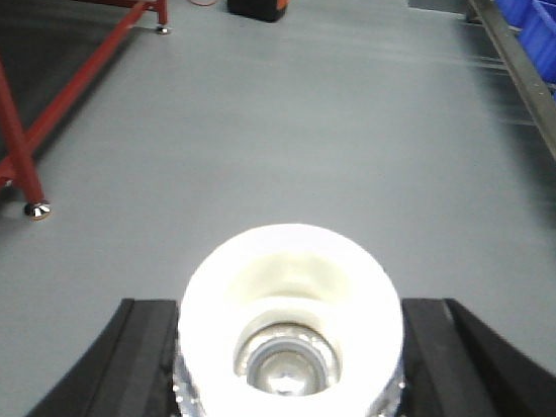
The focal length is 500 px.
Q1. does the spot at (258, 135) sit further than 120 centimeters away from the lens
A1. Yep

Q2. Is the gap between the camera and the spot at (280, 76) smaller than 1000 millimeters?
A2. Nope

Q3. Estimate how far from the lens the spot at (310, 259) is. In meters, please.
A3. 0.106 meters

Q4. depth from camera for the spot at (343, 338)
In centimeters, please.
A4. 11.0 centimeters

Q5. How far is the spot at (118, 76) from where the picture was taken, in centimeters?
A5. 221.0 centimeters

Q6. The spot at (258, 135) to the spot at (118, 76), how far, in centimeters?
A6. 72.1 centimeters

